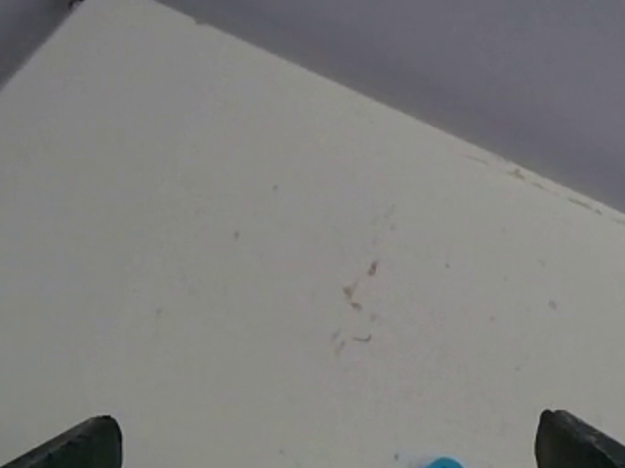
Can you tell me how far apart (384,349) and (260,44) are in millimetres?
355

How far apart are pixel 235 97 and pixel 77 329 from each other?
0.871 ft

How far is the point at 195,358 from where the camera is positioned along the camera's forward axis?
458 millimetres

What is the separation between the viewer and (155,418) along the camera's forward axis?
16.74 inches

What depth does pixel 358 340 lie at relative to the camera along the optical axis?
0.503 m

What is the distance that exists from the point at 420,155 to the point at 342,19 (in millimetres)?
151

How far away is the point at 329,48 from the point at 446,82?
0.386ft

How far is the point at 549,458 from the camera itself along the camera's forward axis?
13.0cm

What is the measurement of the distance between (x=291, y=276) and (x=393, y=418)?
5.04 inches

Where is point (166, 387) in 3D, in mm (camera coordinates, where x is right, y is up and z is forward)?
(-90, -96, 440)

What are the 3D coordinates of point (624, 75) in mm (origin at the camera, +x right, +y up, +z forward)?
(285, 145, 643)

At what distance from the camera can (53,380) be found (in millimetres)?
424

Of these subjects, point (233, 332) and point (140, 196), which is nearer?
point (233, 332)

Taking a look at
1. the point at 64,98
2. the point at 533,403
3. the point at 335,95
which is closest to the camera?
the point at 533,403

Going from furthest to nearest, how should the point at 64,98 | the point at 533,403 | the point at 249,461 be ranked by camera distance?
the point at 64,98
the point at 533,403
the point at 249,461

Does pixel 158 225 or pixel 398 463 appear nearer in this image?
pixel 398 463

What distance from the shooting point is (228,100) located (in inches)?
24.56

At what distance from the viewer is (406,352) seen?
50.8 centimetres

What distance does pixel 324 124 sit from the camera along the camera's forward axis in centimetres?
64.2

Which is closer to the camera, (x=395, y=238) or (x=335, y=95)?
(x=395, y=238)

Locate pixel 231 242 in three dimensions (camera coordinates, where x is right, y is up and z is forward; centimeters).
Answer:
(-5.8, -0.7, 52.8)

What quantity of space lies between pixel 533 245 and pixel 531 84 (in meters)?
0.161

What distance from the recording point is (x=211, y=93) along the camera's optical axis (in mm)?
622
